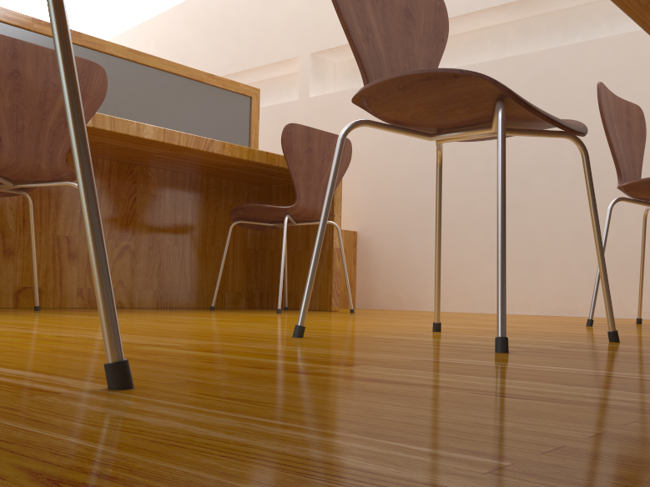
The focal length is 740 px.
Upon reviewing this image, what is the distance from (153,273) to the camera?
2960 millimetres

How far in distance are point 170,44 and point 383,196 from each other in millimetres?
2219

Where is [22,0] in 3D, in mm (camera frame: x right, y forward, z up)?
(-2783, 6967, 2235)

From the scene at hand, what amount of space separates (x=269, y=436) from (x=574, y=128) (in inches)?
37.2

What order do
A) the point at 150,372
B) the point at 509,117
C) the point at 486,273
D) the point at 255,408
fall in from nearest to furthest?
the point at 255,408 → the point at 150,372 → the point at 509,117 → the point at 486,273

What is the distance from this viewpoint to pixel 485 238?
11.4 feet

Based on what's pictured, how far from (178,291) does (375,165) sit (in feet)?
4.57

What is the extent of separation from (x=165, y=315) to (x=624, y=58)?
2220 mm

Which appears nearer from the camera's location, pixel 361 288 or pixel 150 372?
pixel 150 372

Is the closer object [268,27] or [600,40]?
[600,40]

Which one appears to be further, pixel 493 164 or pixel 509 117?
pixel 493 164

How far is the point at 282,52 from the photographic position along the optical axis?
4481mm

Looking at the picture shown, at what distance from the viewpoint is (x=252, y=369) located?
675 millimetres

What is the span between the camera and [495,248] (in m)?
3.45

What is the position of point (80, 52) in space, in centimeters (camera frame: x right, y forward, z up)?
(-91, 280, 71)

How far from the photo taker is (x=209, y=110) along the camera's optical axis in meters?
3.26

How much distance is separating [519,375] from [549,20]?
3287mm

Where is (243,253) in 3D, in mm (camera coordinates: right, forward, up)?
(-365, 3322, -47)

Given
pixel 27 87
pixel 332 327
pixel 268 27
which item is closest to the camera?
pixel 332 327

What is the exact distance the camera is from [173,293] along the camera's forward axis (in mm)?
3032

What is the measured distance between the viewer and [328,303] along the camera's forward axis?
3092 millimetres

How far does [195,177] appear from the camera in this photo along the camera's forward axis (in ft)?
10.3

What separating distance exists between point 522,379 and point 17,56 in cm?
166
